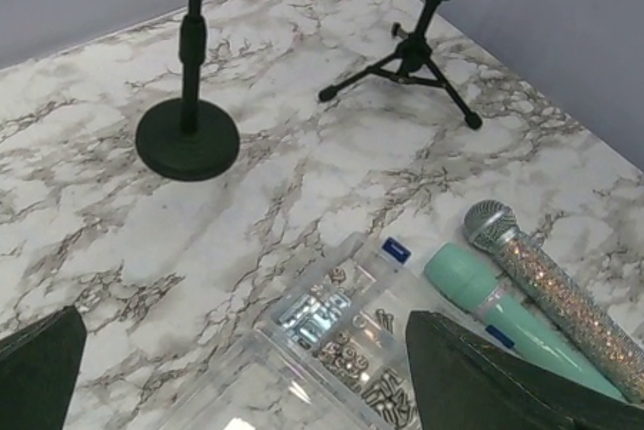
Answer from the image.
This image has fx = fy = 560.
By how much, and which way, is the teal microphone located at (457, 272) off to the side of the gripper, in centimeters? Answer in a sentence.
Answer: Relative to the jaws, the side-to-side position of the teal microphone located at (457, 272) is 17.8 centimeters to the right.
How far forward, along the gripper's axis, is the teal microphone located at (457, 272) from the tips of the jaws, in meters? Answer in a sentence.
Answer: Moving straight along its axis, the tool tip reaches the level of the teal microphone located at (457, 272) after 0.239 meters.
